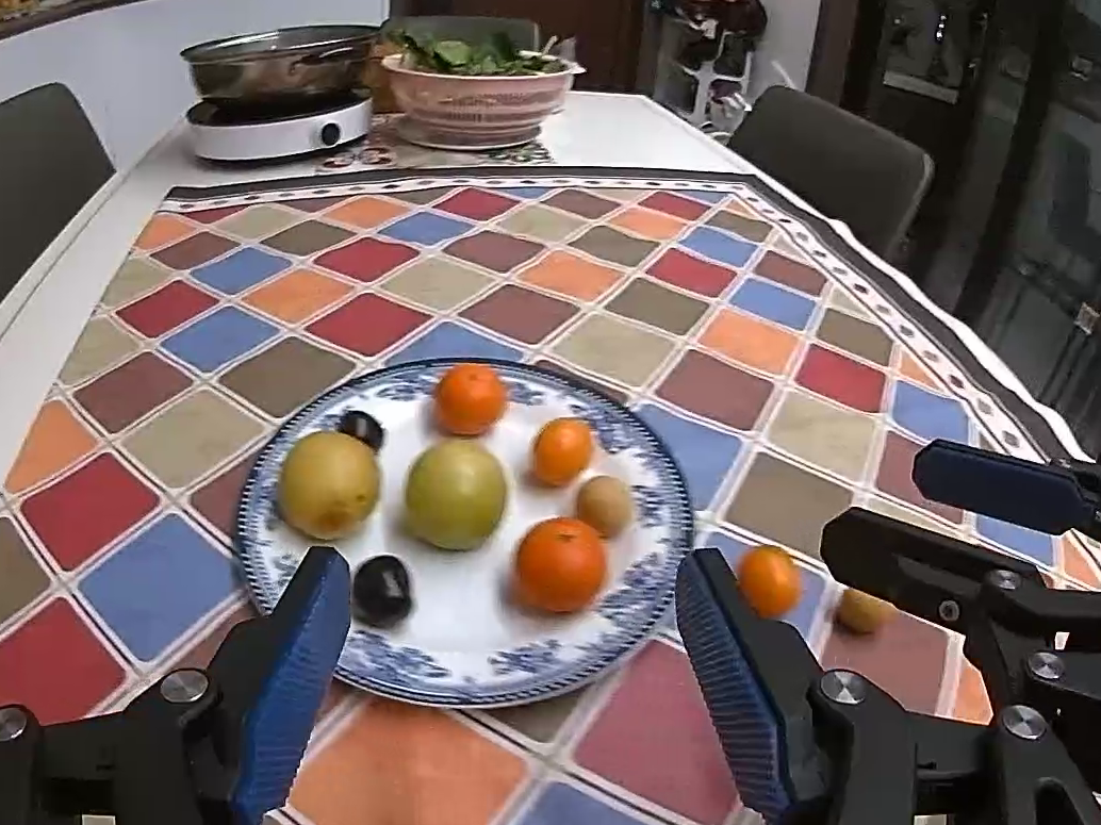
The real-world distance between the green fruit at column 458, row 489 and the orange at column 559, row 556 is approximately 5.3 cm.
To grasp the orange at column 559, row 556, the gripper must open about 3.8 cm.
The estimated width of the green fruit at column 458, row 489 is 4.4 cm.
